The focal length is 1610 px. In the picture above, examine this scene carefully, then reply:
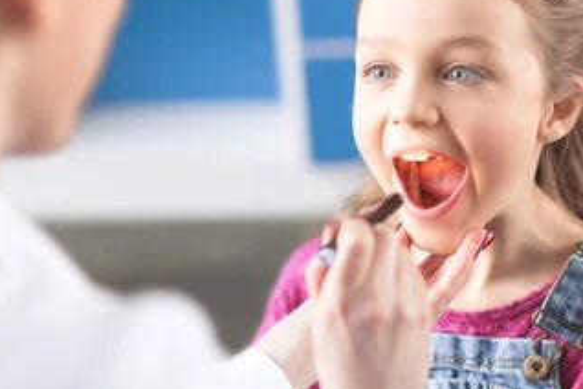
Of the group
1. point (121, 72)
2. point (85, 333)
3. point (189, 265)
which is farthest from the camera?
point (121, 72)

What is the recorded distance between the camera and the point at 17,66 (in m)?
0.77

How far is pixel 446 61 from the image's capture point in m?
1.28

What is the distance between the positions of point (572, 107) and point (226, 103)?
2.54m

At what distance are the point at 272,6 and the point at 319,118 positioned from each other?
0.42 metres

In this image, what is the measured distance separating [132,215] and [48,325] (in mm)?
2907

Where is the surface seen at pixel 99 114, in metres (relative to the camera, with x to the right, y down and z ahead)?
(-0.47, -0.19, 3.90)

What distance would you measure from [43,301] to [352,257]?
0.94ft

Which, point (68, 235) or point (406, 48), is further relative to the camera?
point (68, 235)

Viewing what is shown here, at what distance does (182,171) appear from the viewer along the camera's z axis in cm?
354

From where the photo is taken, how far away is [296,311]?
4.14 ft

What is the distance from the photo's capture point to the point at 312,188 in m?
3.50

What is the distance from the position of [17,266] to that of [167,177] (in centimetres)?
284

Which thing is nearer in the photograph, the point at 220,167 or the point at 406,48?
the point at 406,48

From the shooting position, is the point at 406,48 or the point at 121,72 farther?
the point at 121,72

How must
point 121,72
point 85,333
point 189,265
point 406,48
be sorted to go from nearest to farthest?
point 85,333, point 406,48, point 189,265, point 121,72

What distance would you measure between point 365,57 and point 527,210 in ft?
0.62

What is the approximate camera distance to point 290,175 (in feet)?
11.5

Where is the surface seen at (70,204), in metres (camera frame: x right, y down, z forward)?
(-0.50, 0.02, 3.61)

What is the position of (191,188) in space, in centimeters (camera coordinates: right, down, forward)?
(-22, -1, 354)

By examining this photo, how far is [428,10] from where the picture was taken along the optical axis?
1.28m

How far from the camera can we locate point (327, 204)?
3.50 m

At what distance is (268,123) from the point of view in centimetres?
373
